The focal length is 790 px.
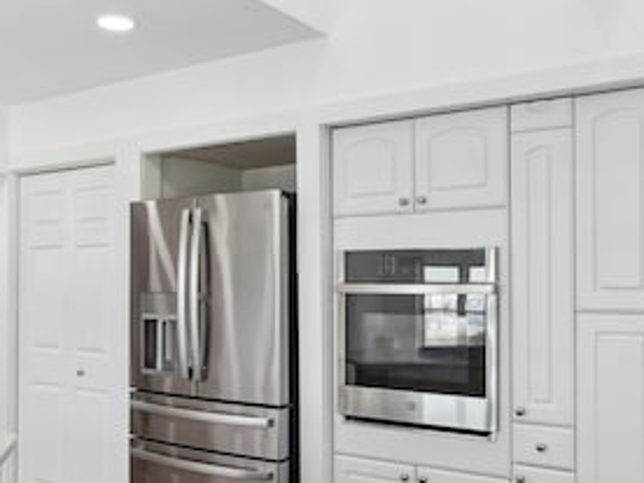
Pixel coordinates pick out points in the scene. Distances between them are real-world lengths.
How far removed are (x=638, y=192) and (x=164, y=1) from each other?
178cm

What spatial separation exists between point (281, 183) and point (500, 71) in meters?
1.89

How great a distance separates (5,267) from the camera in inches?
178

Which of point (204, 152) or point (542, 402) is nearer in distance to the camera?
point (542, 402)

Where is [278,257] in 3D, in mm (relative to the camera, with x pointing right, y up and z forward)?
(-182, -77, 3295)

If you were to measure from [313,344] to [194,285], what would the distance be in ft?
1.99

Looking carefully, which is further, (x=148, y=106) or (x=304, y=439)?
(x=148, y=106)

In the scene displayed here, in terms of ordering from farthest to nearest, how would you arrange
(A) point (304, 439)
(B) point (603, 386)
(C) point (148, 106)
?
(C) point (148, 106)
(A) point (304, 439)
(B) point (603, 386)

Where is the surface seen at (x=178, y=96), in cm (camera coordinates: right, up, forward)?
(-69, 67, 385)

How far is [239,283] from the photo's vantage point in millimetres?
3386

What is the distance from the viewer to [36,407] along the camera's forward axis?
4.41m

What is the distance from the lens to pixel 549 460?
272 centimetres

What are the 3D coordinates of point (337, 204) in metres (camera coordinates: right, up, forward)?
(0.06, 0.14, 3.29)

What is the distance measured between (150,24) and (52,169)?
1532mm

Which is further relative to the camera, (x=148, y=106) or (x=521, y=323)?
(x=148, y=106)

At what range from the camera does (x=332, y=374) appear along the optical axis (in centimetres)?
325

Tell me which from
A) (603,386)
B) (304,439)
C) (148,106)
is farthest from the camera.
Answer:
(148,106)

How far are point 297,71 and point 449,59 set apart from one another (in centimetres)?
70

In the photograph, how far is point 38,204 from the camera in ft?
14.8

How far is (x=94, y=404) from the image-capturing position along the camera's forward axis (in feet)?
13.5

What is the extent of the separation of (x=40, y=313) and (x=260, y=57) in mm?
2004

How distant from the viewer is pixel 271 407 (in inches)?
129

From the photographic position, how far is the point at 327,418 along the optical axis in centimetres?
322
